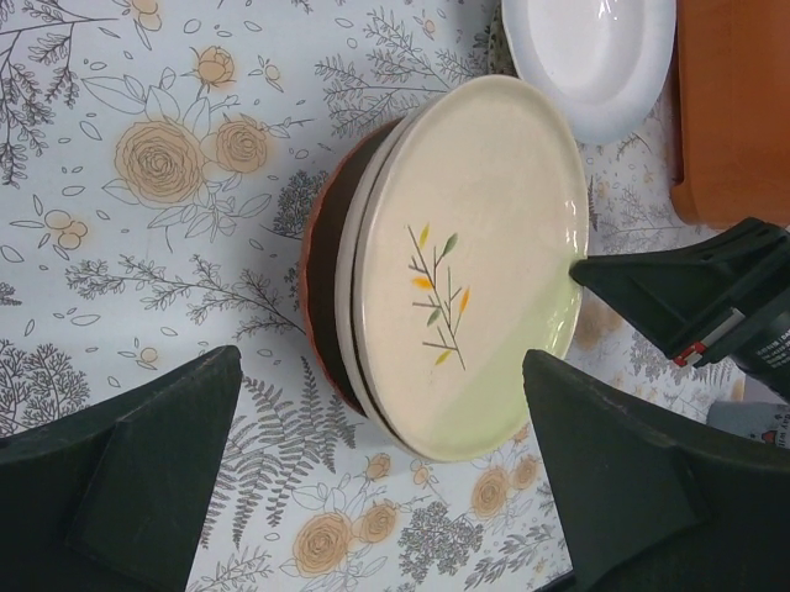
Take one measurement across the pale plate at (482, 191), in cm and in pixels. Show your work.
Real span ≈ 20.1 cm
Edge pixels: (446, 460), (491, 77)
Span in the image = sqrt((491 - 446)^2 + (460 - 77)^2) = 386 px
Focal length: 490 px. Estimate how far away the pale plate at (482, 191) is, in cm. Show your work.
Depth = focal length * real span / span in the image = 490 * 20.1 / 386 = 25.5 cm
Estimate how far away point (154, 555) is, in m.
0.10
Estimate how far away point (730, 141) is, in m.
0.43
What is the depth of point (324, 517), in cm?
29.8
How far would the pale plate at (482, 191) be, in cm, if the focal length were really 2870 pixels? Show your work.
Depth = focal length * real span / span in the image = 2870 * 20.1 / 386 = 149.4 cm
